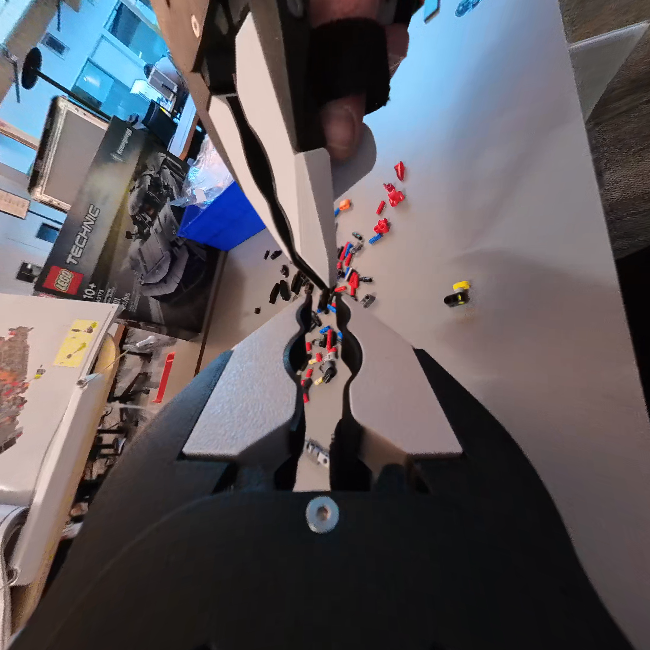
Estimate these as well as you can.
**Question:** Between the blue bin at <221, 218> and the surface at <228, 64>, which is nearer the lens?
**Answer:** The surface at <228, 64>

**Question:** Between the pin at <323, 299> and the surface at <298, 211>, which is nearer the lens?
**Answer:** The surface at <298, 211>

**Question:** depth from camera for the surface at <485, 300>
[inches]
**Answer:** 8.1 in

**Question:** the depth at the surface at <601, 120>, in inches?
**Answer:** 33.3 in

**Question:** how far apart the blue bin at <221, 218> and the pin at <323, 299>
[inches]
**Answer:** 16.1 in

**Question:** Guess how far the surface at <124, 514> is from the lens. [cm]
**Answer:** 5.3 cm

